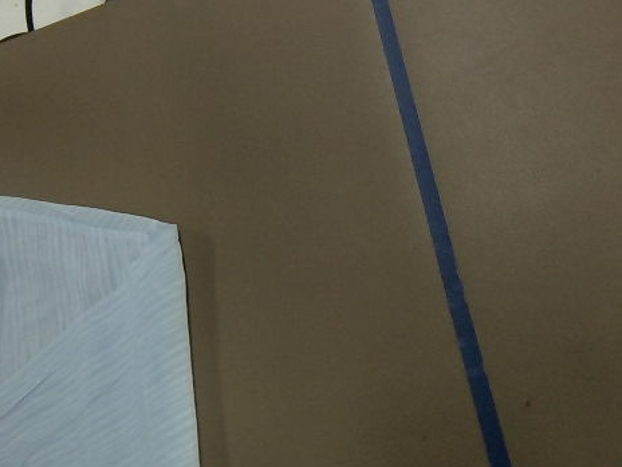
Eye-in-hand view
Query: Camera-to-spot at (90, 274) range? A rough figure will do.
Result: 40 cm
Query: how far behind the spot at (587, 330), depth-wise, is the spot at (6, 384)? A rough figure will do.
Result: 8 cm
Query: camera distance: the spot at (55, 61) less than the spot at (524, 74)?
Result: no
